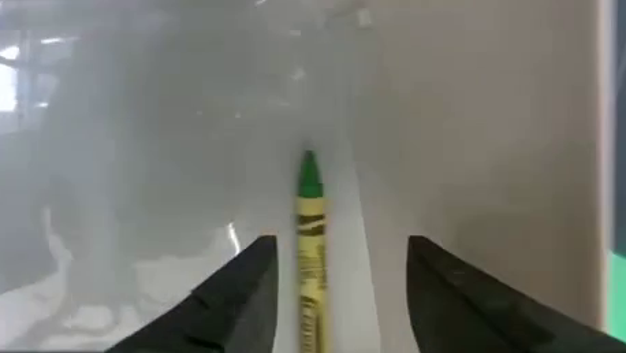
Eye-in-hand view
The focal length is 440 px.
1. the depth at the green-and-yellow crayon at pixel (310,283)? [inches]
5.2
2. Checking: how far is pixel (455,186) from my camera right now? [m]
0.098
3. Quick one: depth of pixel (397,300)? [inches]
5.5
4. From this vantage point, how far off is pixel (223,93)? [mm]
127
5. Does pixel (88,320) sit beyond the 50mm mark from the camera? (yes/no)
Yes
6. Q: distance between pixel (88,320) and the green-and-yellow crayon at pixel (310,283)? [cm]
6.4
